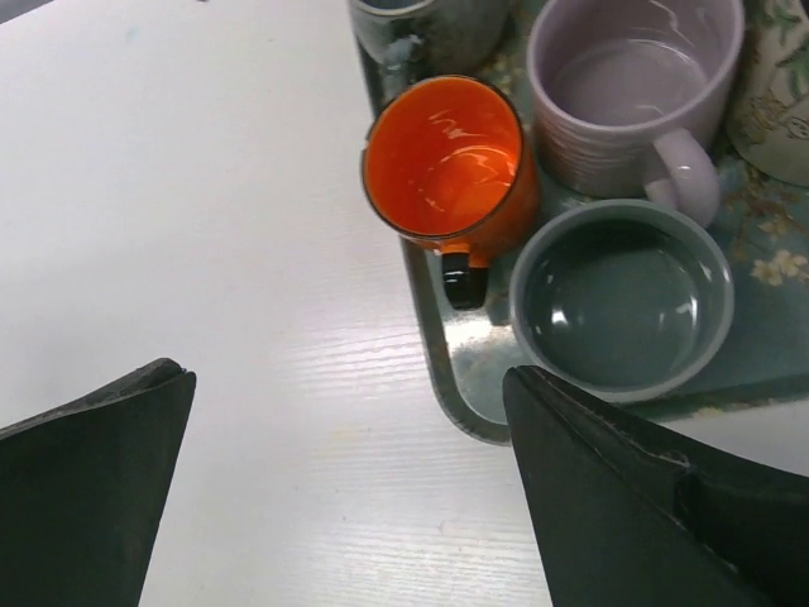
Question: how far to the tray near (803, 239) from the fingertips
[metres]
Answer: 0.281 metres

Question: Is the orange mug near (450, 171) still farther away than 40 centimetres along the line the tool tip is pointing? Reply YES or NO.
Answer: NO

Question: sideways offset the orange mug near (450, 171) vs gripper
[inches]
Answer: 2.5 inches to the right

